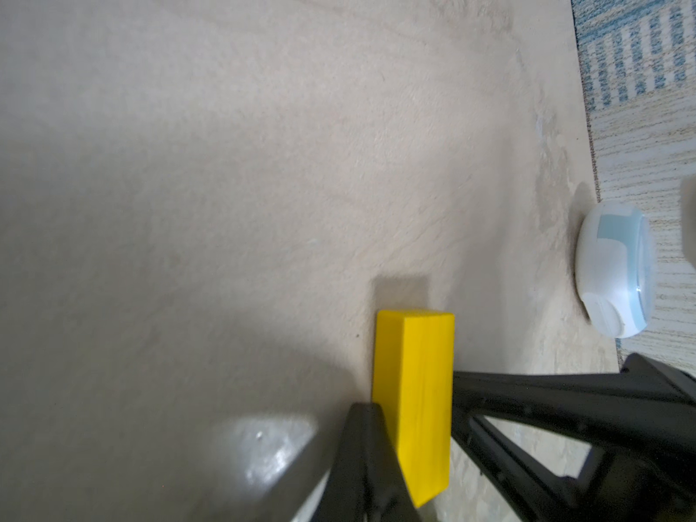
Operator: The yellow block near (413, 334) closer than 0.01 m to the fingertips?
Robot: no
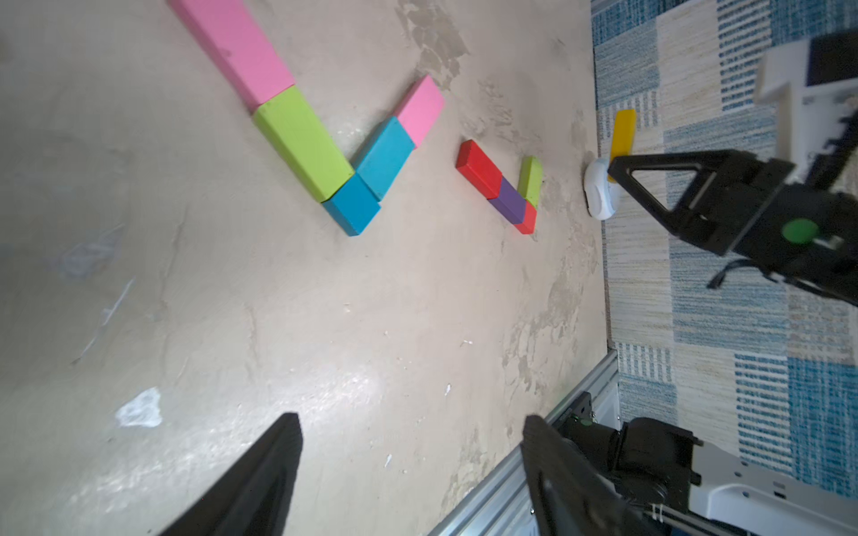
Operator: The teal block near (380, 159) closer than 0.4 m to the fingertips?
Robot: yes
